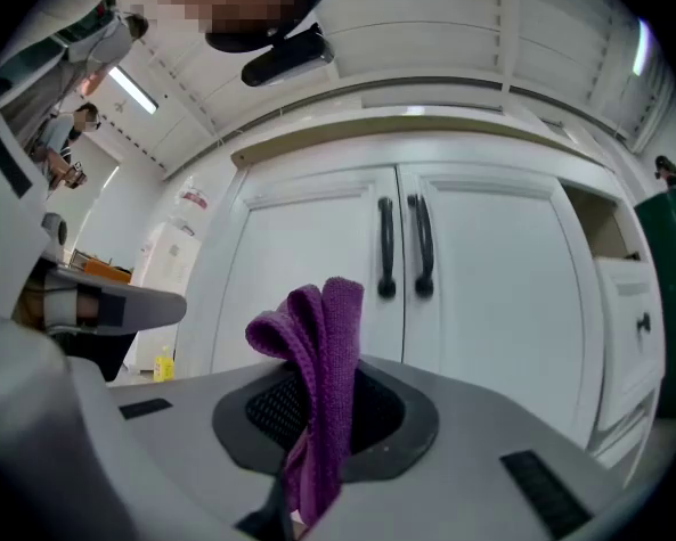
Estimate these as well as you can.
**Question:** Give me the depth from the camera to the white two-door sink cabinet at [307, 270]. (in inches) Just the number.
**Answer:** 7.9

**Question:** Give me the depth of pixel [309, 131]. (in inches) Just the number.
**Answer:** 10.3

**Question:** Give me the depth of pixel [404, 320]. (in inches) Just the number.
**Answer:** 6.2

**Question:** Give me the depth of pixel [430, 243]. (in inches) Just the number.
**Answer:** 5.9

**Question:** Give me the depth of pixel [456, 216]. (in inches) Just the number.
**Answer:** 6.9

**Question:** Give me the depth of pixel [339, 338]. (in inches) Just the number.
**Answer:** 3.1

